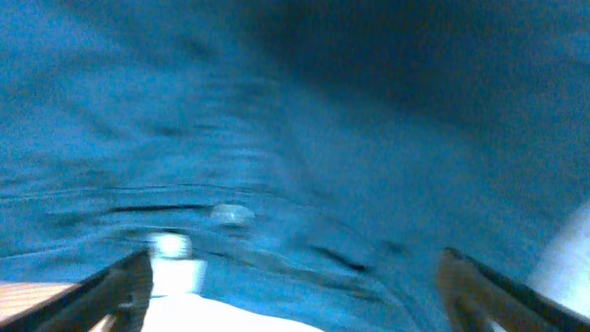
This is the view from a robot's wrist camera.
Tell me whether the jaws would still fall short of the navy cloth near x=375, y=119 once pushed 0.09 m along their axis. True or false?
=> true
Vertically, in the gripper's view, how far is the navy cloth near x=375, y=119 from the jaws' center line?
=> up 0.013 m
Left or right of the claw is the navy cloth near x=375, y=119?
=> right
